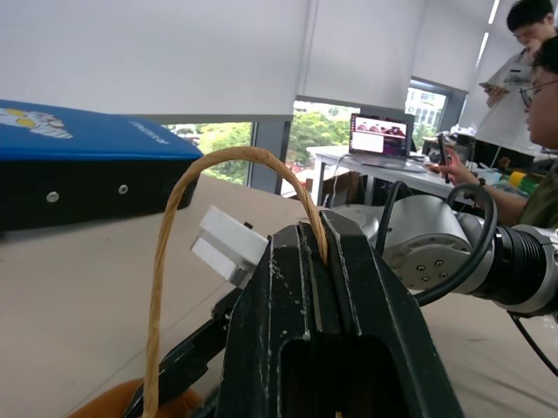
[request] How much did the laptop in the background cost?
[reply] Can't tell from the photo.
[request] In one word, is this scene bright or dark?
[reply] Bright
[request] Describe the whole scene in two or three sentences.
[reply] A black gripper holds a looped tan cord above a light-coloured tabletop, with a blue-topped black box to the left and a silver and black robot arm to the right. In the background, an open laptop sits on a white table near windows with white blinds partly lowered. Two people are at the right edge of the view.
[request] Distance of the bag handle at (225, 155) from the lens?
[reply] 0.084 meters
[request] Which sits further from the lens, the spot at (382, 217) or the spot at (470, 367)?
[reply] The spot at (470, 367)
